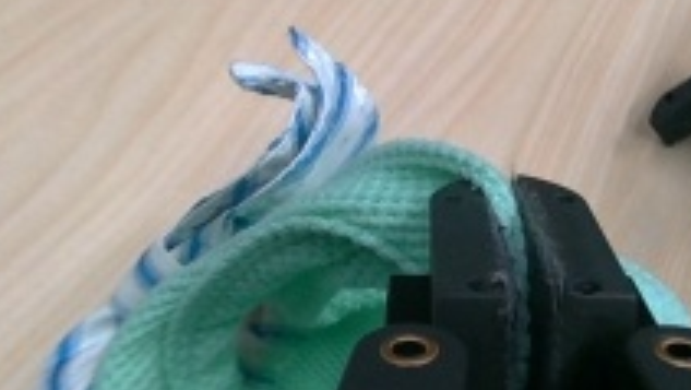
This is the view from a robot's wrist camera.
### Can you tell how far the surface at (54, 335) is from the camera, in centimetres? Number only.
21.3

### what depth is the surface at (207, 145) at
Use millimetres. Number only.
260

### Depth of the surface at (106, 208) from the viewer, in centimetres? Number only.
24.2

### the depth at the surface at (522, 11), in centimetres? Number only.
31.7

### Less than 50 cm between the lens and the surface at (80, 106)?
yes

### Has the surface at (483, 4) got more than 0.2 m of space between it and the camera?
yes

